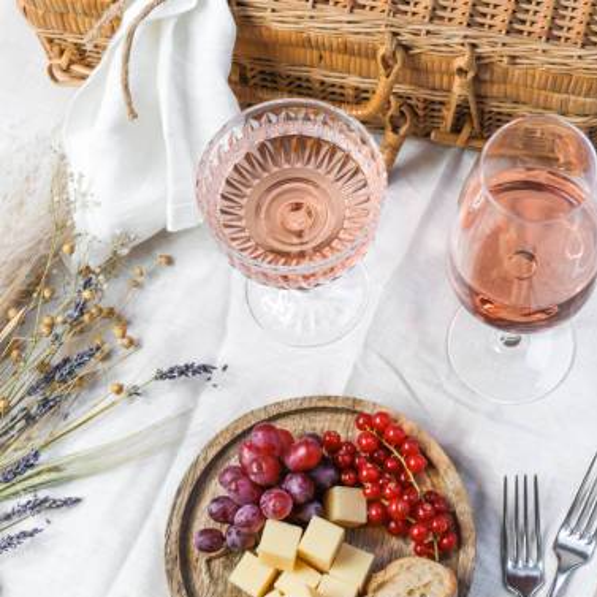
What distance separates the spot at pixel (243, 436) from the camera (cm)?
106.5 cm
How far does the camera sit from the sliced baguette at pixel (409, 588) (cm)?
100.7 cm
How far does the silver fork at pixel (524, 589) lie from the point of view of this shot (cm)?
102.5 cm
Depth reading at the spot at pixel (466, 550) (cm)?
102.3 cm
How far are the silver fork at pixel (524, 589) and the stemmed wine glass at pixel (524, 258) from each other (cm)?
20.4 cm
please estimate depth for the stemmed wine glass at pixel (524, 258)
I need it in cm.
95.4 cm
